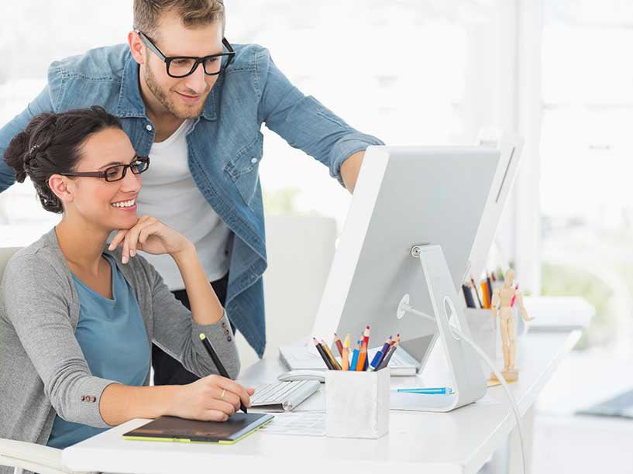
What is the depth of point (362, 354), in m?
3.030
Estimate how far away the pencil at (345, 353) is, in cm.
304.2
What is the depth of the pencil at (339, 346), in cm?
306.3
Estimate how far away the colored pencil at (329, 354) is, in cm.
302.9
